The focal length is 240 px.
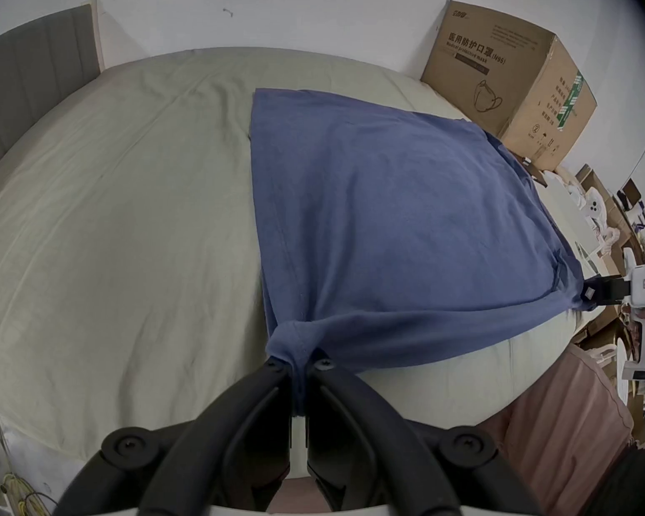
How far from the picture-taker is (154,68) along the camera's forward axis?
431 millimetres

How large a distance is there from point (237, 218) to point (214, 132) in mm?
159

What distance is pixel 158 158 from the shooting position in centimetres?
21.4

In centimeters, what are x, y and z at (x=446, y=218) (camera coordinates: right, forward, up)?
(14.9, 25.7, 4.6)

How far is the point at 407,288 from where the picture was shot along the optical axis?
0.19m

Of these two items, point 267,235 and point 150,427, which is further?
point 267,235

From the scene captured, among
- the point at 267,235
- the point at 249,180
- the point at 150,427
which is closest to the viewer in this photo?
the point at 150,427

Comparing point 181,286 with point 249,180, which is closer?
point 181,286

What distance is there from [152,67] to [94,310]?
80.0cm

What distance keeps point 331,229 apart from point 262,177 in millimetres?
91

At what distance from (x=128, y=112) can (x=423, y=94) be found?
0.87 m

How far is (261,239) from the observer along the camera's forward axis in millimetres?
188

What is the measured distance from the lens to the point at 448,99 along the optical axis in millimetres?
787

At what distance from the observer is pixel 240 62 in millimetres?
490

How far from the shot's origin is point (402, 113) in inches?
16.44

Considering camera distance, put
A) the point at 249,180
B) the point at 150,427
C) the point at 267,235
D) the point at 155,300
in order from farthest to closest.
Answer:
the point at 249,180 → the point at 267,235 → the point at 155,300 → the point at 150,427

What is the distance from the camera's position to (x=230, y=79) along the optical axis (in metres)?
0.39

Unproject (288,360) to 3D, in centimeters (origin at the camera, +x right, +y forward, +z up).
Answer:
(-1.4, 9.6, -4.5)

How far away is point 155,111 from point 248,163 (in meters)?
0.24

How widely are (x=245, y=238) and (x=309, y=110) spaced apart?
272 mm

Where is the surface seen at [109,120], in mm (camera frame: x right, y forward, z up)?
(-361, 247, 241)

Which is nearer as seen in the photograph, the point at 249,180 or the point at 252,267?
the point at 252,267

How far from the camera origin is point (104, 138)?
21.9cm
